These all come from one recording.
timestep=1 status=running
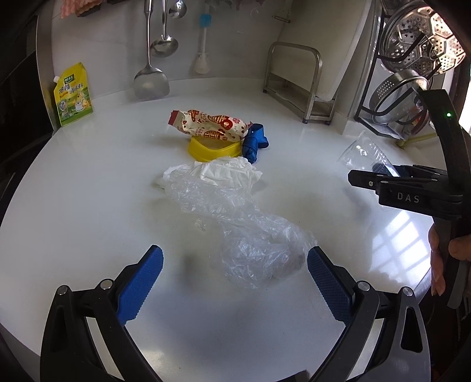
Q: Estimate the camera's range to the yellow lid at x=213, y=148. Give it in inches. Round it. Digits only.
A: 9
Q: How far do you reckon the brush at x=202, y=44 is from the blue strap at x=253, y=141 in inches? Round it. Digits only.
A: 14
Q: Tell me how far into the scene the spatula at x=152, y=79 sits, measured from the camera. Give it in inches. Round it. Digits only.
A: 13
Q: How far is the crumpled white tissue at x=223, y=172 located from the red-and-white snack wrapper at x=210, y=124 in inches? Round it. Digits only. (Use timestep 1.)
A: 4
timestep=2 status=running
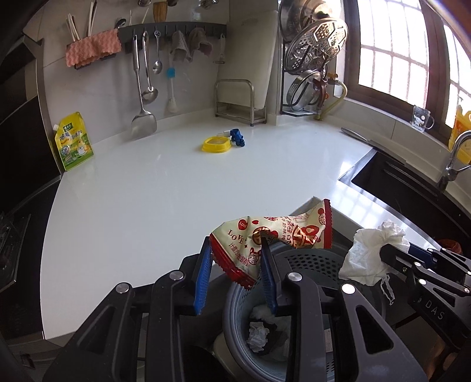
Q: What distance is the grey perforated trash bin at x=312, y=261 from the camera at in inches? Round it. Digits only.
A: 13
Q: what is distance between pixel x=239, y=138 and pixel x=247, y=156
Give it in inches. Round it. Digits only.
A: 3
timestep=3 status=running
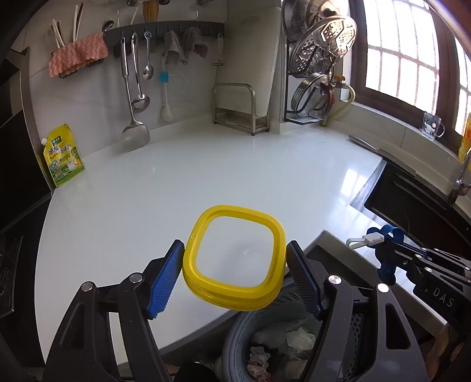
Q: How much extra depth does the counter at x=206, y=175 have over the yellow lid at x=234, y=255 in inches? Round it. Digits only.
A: 6
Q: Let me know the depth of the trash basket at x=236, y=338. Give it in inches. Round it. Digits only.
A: 7
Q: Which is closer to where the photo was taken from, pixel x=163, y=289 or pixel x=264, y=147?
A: pixel x=163, y=289
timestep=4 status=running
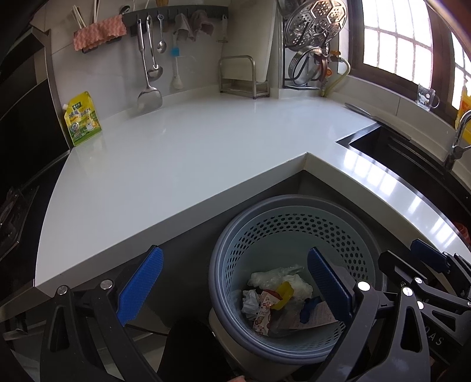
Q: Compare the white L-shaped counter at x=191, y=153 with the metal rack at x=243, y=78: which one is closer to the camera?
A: white L-shaped counter
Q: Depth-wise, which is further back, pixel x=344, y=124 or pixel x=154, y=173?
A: pixel x=344, y=124
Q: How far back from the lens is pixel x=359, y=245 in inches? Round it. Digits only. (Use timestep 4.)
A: 10
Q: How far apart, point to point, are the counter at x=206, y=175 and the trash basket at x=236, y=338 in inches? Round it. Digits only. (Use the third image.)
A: 12
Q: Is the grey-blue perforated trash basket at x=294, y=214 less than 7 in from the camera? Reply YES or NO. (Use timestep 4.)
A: NO
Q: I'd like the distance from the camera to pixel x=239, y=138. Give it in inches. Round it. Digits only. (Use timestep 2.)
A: 18
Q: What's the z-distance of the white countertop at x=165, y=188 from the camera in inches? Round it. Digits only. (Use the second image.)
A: 12
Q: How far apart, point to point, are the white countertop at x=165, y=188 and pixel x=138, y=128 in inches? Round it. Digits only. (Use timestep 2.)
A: 14
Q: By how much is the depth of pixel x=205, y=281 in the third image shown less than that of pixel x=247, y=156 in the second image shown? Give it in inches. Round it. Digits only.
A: 12
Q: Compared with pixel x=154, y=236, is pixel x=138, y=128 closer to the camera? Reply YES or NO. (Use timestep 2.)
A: NO
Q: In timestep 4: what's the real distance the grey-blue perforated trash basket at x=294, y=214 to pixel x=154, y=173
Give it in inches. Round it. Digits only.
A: 10
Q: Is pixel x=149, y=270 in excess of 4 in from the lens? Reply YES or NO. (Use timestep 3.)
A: NO
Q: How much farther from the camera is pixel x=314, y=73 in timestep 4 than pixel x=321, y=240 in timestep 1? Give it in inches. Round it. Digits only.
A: 14
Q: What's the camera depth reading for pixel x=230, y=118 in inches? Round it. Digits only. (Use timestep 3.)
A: 26
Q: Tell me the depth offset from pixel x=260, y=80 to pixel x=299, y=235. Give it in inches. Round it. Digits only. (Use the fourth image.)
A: -7
